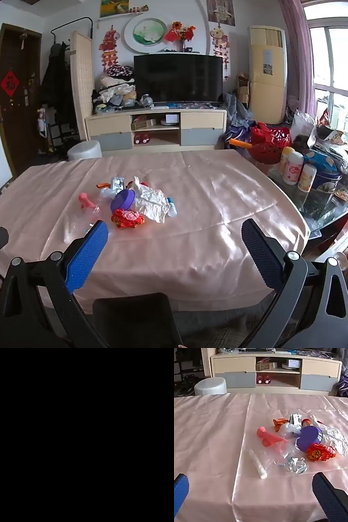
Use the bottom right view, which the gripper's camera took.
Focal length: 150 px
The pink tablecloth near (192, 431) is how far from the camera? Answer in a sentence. It's roughly 17.2 in from the lens.
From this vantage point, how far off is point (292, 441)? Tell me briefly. Close to 15.8 in.
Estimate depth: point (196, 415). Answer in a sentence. I'd estimate 20.1 in.
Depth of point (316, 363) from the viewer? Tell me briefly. 57.4 in from the camera.
